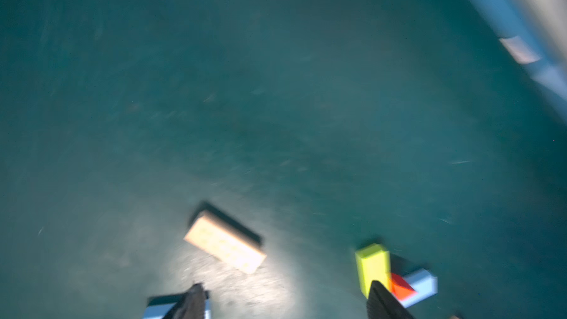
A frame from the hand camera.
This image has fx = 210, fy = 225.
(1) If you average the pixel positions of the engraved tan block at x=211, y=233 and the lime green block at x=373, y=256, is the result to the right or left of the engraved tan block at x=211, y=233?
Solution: Right
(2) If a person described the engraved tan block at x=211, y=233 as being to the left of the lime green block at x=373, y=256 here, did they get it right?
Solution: Yes
